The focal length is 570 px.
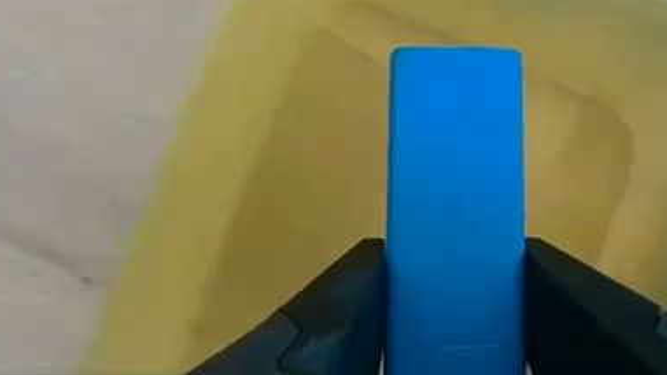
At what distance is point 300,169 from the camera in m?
0.168

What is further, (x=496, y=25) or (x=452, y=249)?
(x=496, y=25)

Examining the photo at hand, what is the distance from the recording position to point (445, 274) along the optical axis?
0.305 feet

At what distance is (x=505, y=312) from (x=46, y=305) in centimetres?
14.0

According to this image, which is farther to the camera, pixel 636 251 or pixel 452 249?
pixel 636 251

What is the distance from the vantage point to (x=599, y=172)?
0.165m

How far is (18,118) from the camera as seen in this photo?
172mm

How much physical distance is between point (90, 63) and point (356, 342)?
0.433 feet

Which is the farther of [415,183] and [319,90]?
[319,90]

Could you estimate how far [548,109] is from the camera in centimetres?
16.4

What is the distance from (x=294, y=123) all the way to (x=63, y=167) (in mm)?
67

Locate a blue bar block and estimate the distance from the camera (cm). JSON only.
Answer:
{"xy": [452, 172], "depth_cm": 9.5}

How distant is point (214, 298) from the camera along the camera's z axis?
6.83 inches

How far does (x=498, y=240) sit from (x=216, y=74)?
0.106m

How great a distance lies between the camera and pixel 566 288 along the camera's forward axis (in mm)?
79

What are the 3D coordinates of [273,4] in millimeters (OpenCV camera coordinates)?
(-17, -53, 166)

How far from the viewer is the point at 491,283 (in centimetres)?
9.2

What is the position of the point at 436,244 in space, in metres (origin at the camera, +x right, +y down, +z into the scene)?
(0.017, 0.009, 0.094)
